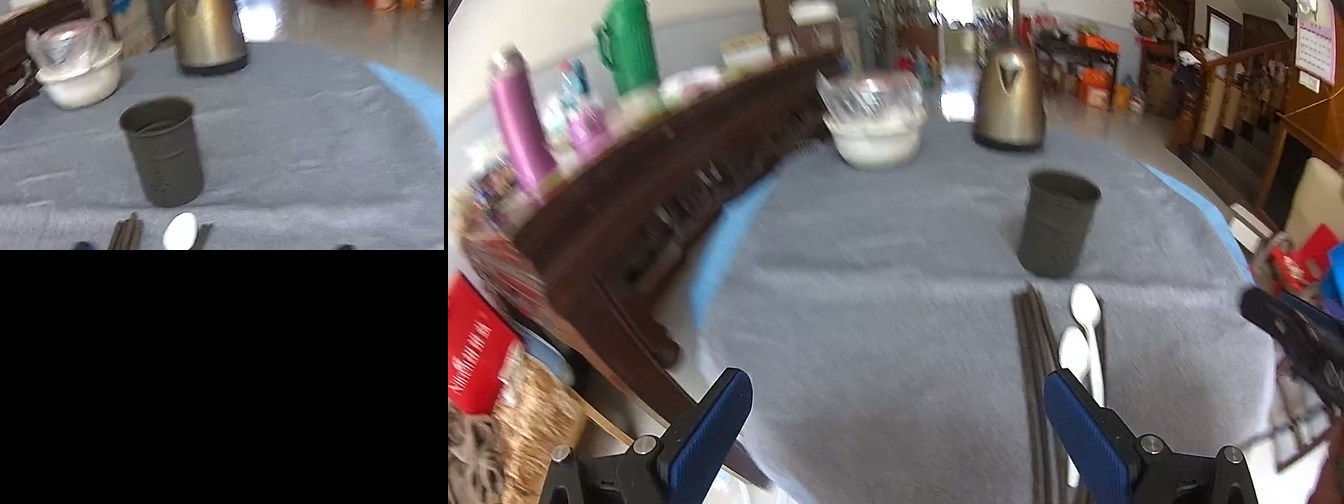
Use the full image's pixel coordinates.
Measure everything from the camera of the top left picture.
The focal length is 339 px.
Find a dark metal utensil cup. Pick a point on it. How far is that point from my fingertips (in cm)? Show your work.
Where the fingertips would meet: pixel (214, 245), depth ≈ 12.9 cm
Dark metal utensil cup: pixel (166, 150), depth ≈ 33.3 cm
Ahead = object depth − fingertip depth = 33.3 − 12.9 = 20.4 cm
Right of the fingertips ≈ -4.6 cm
Down from the fingertips ≈ -3.9 cm
Total distance = √(ahead² + right² + down²) = √(20.4² + (-4.6)² + (-3.9)²) = 21.3 cm
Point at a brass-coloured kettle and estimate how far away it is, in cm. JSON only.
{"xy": [210, 29], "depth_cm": 61.3}
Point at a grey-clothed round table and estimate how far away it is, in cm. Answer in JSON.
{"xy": [289, 205], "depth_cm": 35.2}
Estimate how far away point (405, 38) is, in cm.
247.4
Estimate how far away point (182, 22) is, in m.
0.621
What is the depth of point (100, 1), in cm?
156.6
